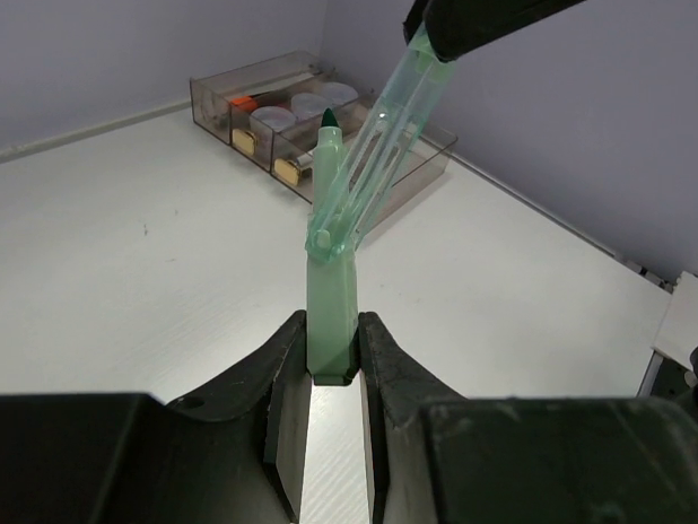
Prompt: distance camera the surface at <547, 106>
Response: 64.4 cm

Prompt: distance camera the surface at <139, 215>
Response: 49.9 cm

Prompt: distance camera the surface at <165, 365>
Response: 38.3 cm

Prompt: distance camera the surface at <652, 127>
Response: 57.1 cm

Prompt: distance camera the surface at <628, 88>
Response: 57.1 cm

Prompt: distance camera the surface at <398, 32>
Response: 74.4 cm

